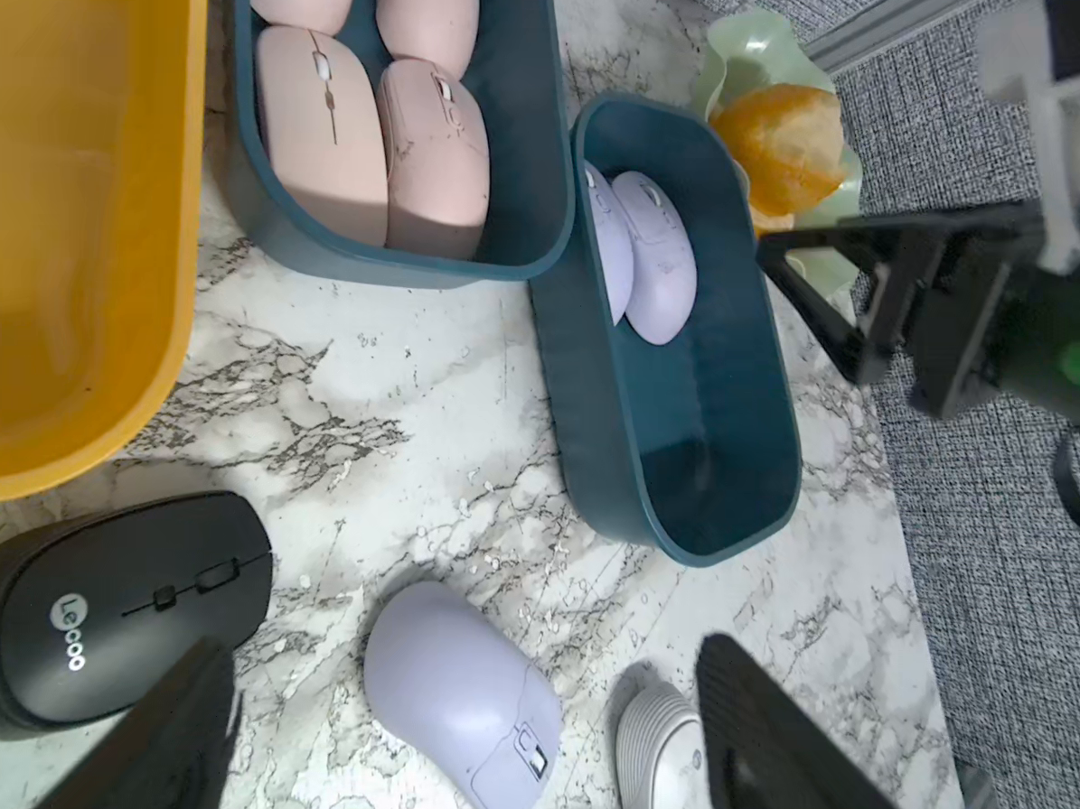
Which way would a fan aimed from the white mouse at (662, 300) at the black mouse at (77, 612) push the air, right or left as seen by the camera?
A) right B) left
B) left

After the black mouse at (77, 612) and the white mouse at (662, 300) trade places, the white mouse at (662, 300) ends up on which side of where it started in the image, left or right?
A) left B) right
A) left

Would a stick that only spans the distance from the camera to the black mouse at (77, 612) be long enough to touch the white mouse at (662, 300) from the camera?
A) yes B) no
B) no

Would it be incorrect to say the white mouse at (662, 300) sits farther from the lens than the black mouse at (77, 612)?
A) no B) yes
A) no

